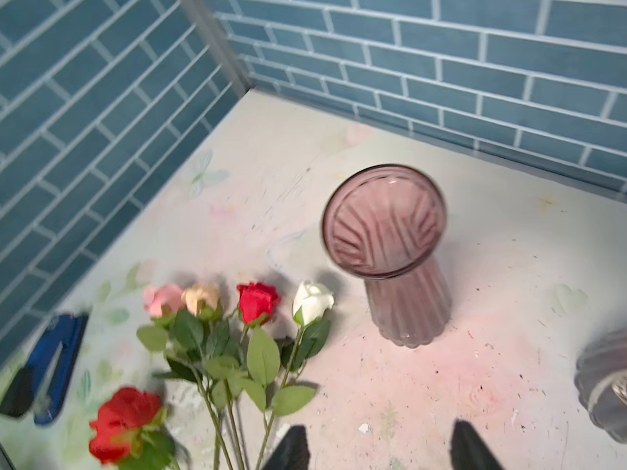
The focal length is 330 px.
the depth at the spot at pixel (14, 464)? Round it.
It's about 0.54 meters away.
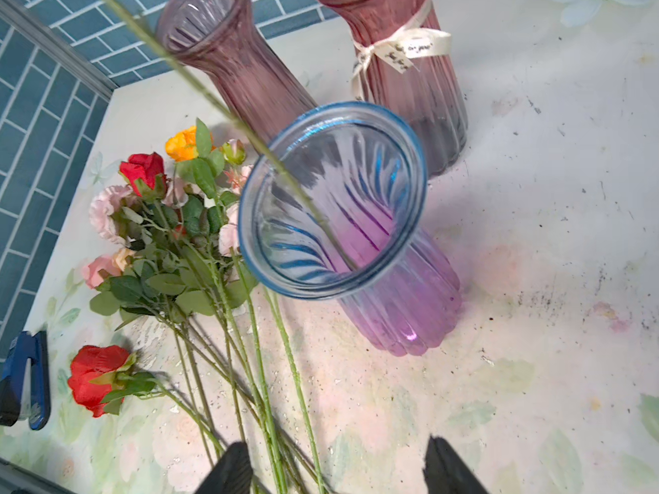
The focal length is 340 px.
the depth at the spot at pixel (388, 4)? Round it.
It's about 0.23 meters away.
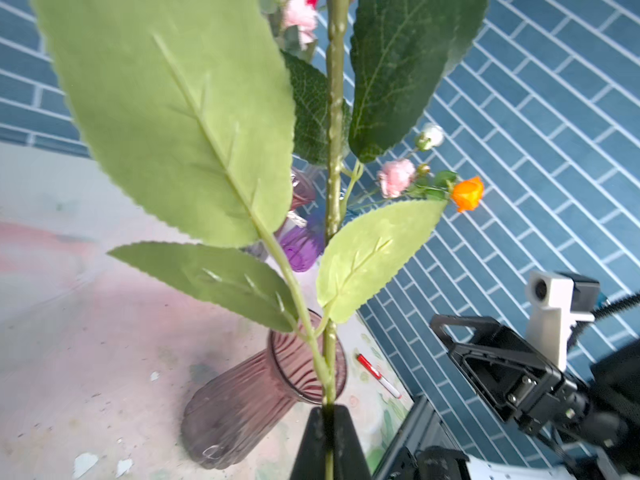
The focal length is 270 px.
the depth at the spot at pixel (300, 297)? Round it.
It's about 0.08 meters away.
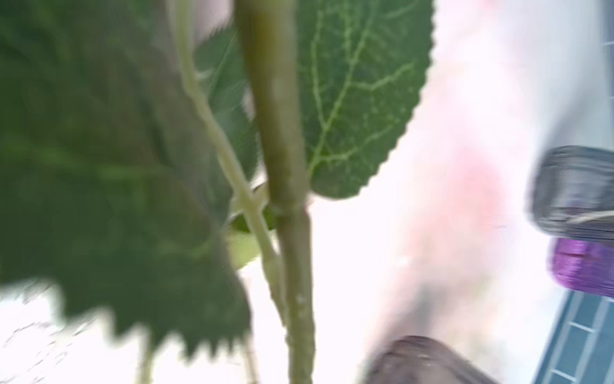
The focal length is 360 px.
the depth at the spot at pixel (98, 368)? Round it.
It's about 0.15 meters away.
